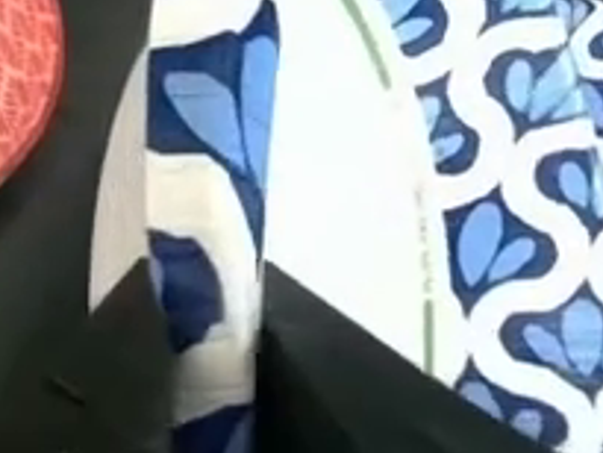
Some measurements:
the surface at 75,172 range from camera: 340 millimetres.
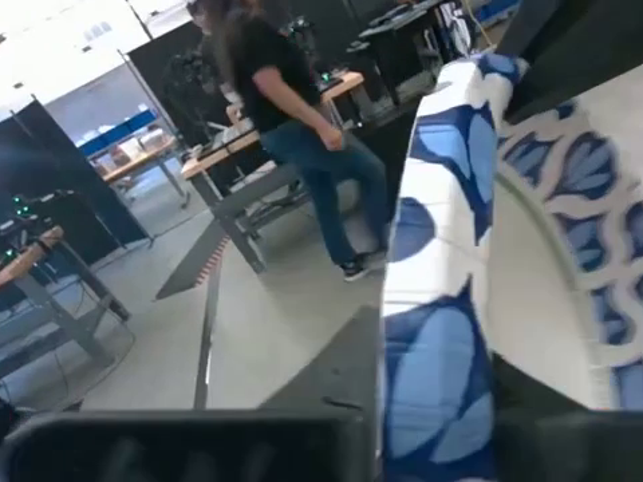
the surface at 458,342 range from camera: 59 millimetres.
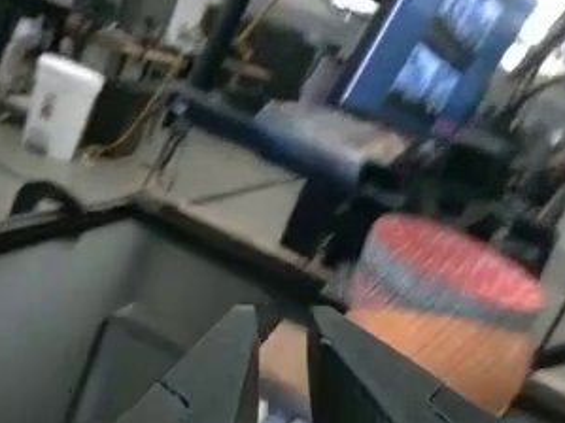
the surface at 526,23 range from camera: 1525 millimetres.
